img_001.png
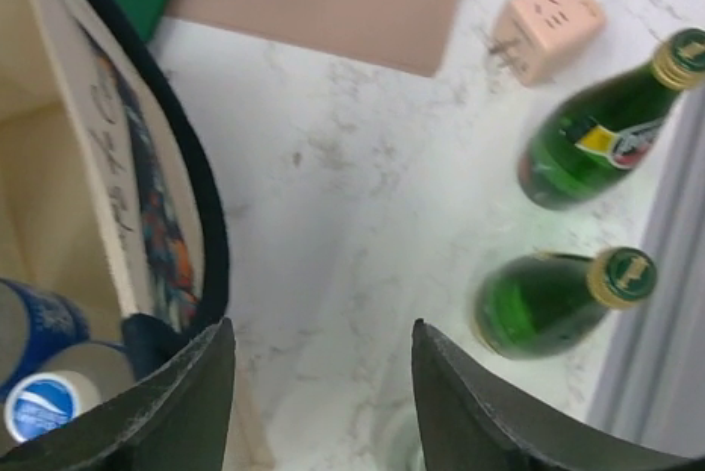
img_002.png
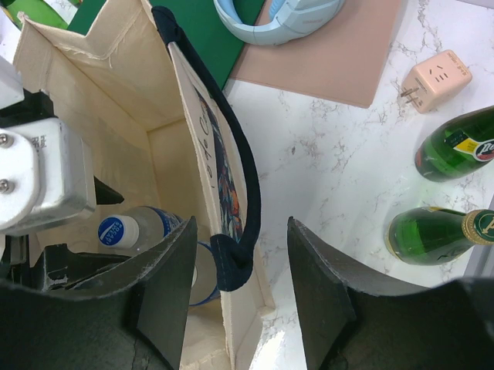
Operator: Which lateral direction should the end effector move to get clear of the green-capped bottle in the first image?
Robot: left
